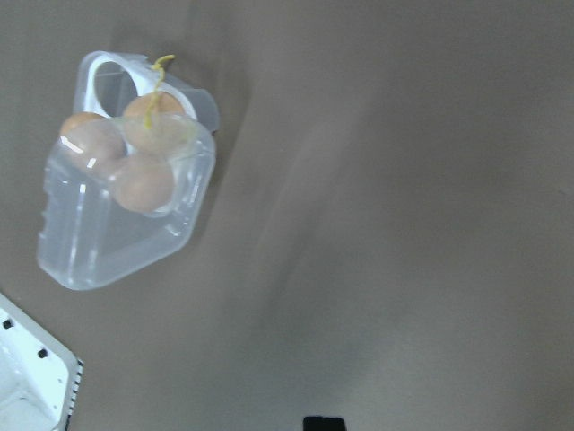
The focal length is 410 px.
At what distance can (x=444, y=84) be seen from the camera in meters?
0.239

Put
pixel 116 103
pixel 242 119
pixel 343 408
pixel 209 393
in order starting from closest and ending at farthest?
pixel 242 119 → pixel 116 103 → pixel 343 408 → pixel 209 393

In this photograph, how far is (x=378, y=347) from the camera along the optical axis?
0.319m

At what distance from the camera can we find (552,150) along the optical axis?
0.750 ft

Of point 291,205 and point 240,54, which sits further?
point 291,205

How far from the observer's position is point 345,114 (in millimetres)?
269

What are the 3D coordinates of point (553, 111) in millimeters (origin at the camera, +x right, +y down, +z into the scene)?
(143, -55, 222)

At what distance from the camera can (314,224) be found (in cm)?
30.5

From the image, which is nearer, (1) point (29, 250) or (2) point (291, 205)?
(2) point (291, 205)

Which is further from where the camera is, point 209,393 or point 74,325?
point 74,325

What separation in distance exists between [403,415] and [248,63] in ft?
0.961

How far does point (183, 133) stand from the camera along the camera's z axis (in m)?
0.232

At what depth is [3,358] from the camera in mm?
543

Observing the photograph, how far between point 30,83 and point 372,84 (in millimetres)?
314

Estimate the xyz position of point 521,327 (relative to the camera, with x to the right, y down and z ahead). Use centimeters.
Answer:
(15.2, 7.3, 26.9)

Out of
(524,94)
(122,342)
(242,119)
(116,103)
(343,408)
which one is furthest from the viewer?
(122,342)

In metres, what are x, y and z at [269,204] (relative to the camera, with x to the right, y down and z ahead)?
(-0.014, -0.008, 0.315)

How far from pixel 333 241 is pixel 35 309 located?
40.6cm

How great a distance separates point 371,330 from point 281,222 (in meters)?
0.108

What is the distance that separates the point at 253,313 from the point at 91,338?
234 mm

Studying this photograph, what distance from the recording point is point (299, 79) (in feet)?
0.896

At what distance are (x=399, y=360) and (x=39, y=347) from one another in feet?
1.426

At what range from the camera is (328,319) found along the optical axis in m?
0.329
